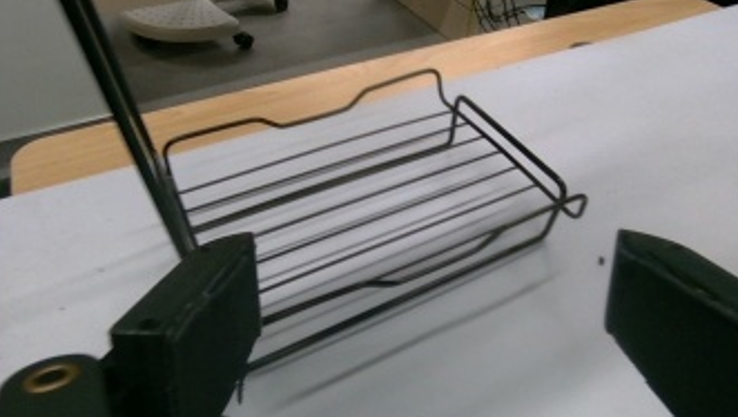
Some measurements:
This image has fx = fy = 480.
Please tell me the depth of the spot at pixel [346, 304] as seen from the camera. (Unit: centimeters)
It's 26.3 cm away.
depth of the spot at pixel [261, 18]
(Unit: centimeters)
The spot at pixel [261, 18] sits about 193.6 cm away.
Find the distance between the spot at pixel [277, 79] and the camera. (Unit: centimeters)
About 161.7 cm from the camera.
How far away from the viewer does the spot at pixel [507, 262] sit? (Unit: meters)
I'd say 0.286 m.
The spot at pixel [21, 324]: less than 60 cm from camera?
yes
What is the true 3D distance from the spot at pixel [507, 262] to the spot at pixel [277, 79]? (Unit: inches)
Around 57.4 in.
